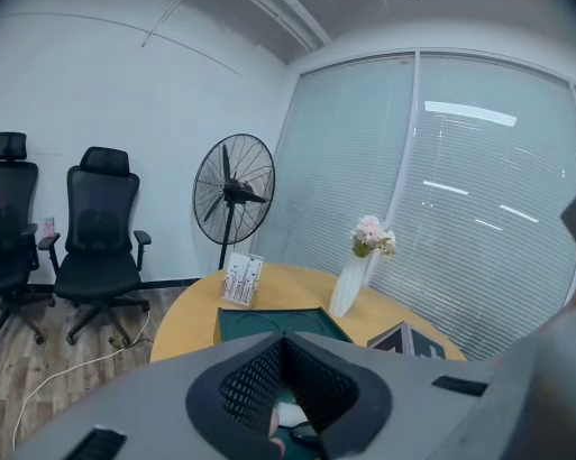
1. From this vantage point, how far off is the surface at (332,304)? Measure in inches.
20 inches
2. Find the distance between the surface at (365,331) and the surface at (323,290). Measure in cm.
26 centimetres
